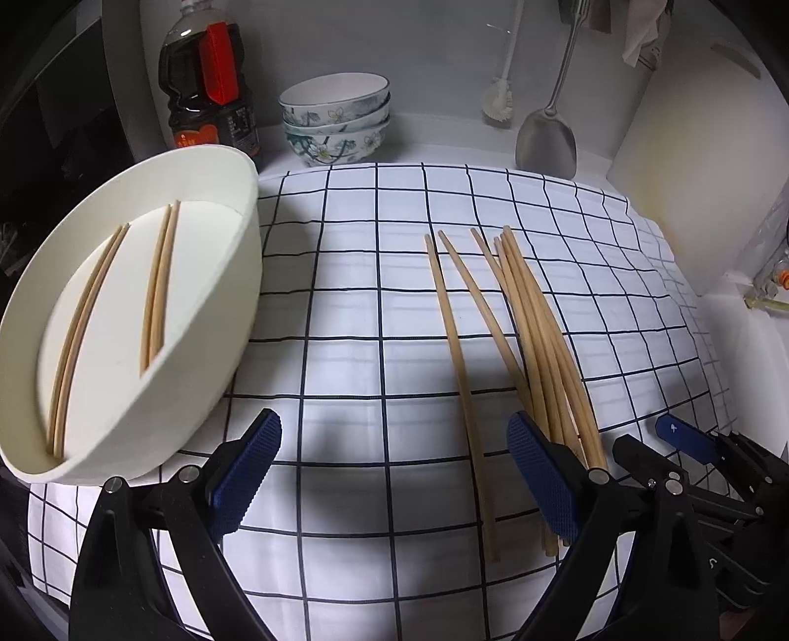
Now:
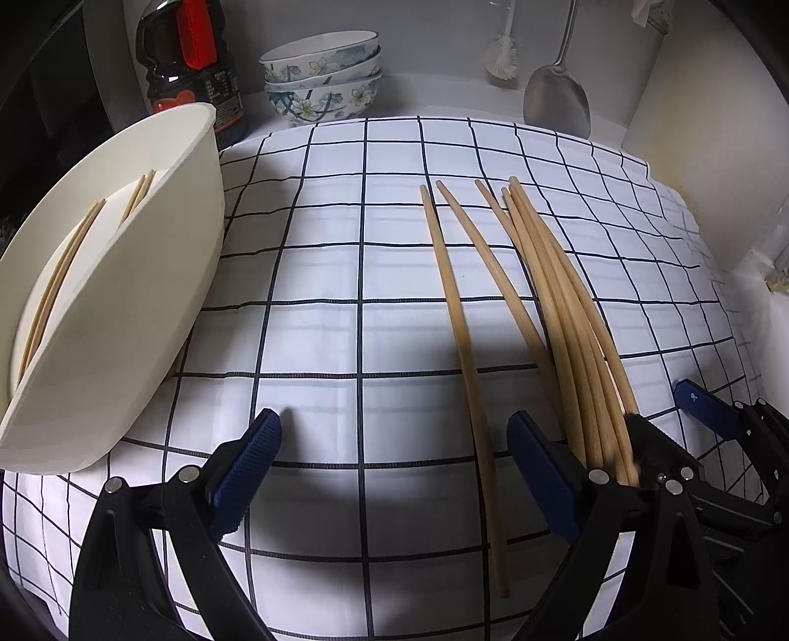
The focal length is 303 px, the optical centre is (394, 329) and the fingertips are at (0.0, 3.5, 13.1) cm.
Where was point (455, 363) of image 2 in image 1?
[454, 387]
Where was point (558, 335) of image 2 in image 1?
[533, 364]
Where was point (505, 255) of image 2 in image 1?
[494, 298]
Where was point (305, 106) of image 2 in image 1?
[322, 150]
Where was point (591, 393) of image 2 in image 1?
[558, 409]
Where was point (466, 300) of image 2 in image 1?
[463, 337]
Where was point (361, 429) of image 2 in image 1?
[386, 437]
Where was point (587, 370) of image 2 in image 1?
[555, 391]
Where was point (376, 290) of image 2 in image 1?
[392, 329]
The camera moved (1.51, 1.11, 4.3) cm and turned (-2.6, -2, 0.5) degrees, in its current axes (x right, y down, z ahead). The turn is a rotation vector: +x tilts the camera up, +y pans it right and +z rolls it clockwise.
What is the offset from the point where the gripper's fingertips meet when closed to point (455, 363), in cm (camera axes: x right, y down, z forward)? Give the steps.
Match in image 1: (454, 387)
Lens distortion: too large to triangulate
Depth ≈ 13.5 cm
Right of the camera = (x - centre x) * depth / focal length = (455 - 394) * 13.5 / 303 = 2.7 cm
Down from the camera = (y - centre y) * depth / focal length = (363 - 329) * 13.5 / 303 = 1.5 cm
Offset = (right, down, depth) - fingertips = (2.7, 1.5, 13.5) - (0.0, 3.5, 13.1) = (2.7, -2.0, 0.4) cm
Would the fingertips close on that exact spot? maybe
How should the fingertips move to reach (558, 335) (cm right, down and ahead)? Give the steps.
Match in image 1: (533, 364)
Lens distortion: too large to triangulate
Depth ≈ 13.2 cm
Right of the camera ≈ 8.0 cm
Down from the camera ≈ 0.3 cm
Offset = (right, down, depth) - fingertips = (8.0, 0.3, 13.2) - (0.0, 3.5, 13.1) = (8.0, -3.2, 0.1) cm
Would the fingertips close on that exact spot? no
